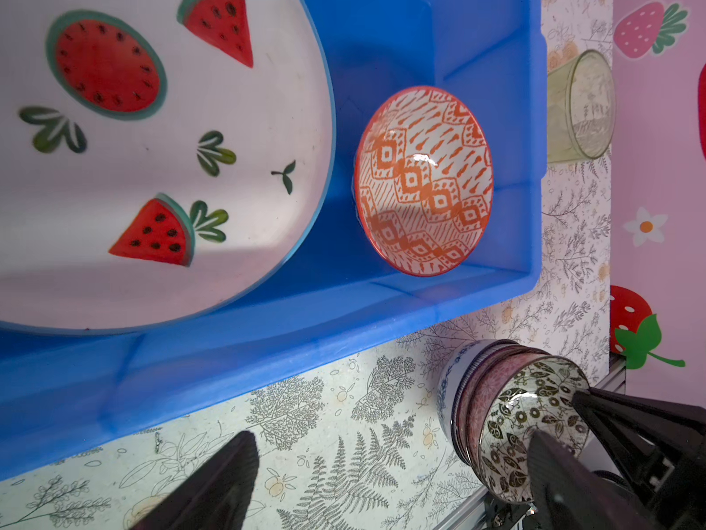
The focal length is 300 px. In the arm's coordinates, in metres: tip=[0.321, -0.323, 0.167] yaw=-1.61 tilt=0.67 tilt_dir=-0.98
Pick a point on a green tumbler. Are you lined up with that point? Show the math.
Green tumbler: at (579, 105)
Where the gripper would land, going straight down: (291, 346)
Error right in the picture ≈ 0.222 m
Error up in the picture ≈ 0.172 m
Picture right, in the arm's axes = (cos(yaw), sin(yaw)) = (cos(-1.61), sin(-1.61)) = (-0.039, -0.999)
Picture up, in the arm's axes = (-sin(yaw), cos(yaw)) = (0.999, -0.039)
Move = error right × picture right + error up × picture up = 0.222 × (-0.039, -0.999) + 0.172 × (0.999, -0.039) = (0.163, -0.228) m
New position = tip + move = (0.321, -0.323) + (0.163, -0.228) = (0.484, -0.551) m
Distance to move = √(0.163² + (-0.228)²) = 0.280 m
Lined up (within 0.02 m)? 0.280 ≥ 0.02, so no
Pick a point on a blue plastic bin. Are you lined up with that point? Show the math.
Blue plastic bin: at (304, 330)
Where the gripper would land, going straight down: (291, 346)
Error right in the picture ≈ -0.005 m (measured in the arm's xy plane; from this camera angle, the point appears right of the landing spot)
Error up in the picture ≈ 0.021 m
Picture right, in the arm's axes = (cos(yaw), sin(yaw)) = (cos(-1.61), sin(-1.61)) = (-0.039, -0.999)
Picture up, in the arm's axes = (-sin(yaw), cos(yaw)) = (0.999, -0.039)
Move = error right × picture right + error up × picture up = -0.005 × (-0.039, -0.999) + 0.021 × (0.999, -0.039) = (0.021, 0.004) m
New position = tip + move = (0.321, -0.323) + (0.021, 0.004) = (0.342, -0.319) m
Distance to move = √(0.021² + 0.004²) = 0.021 m
Lined up (within 0.02 m)? 0.021 ≥ 0.02, so no
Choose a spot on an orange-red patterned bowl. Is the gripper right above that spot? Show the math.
Orange-red patterned bowl: at (423, 181)
Where the gripper would land, going straight down: (291, 346)
Error right in the picture ≈ 0.114 m
Error up in the picture ≈ 0.114 m
Picture right, in the arm's axes = (cos(yaw), sin(yaw)) = (cos(-1.61), sin(-1.61)) = (-0.039, -0.999)
Picture up, in the arm's axes = (-sin(yaw), cos(yaw)) = (0.999, -0.039)
Move = error right × picture right + error up × picture up = 0.114 × (-0.039, -0.999) + 0.114 × (0.999, -0.039) = (0.109, -0.118) m
New position = tip + move = (0.321, -0.323) + (0.109, -0.118) = (0.430, -0.441) m
Distance to move = √(0.109² + (-0.118)²) = 0.161 m
Lined up (within 0.02 m)? 0.161 ≥ 0.02, so no
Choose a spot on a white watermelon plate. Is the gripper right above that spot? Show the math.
White watermelon plate: at (143, 160)
Where the gripper would land, going straight down: (291, 346)
Error right in the picture ≈ -0.069 m
Error up in the picture ≈ 0.100 m
Picture right, in the arm's axes = (cos(yaw), sin(yaw)) = (cos(-1.61), sin(-1.61)) = (-0.039, -0.999)
Picture up, in the arm's axes = (-sin(yaw), cos(yaw)) = (0.999, -0.039)
Move = error right × picture right + error up × picture up = -0.069 × (-0.039, -0.999) + 0.100 × (0.999, -0.039) = (0.103, 0.065) m
New position = tip + move = (0.321, -0.323) + (0.103, 0.065) = (0.424, -0.258) m
Distance to move = √(0.103² + 0.065²) = 0.122 m
Lined up (within 0.02 m)? 0.122 ≥ 0.02, so no
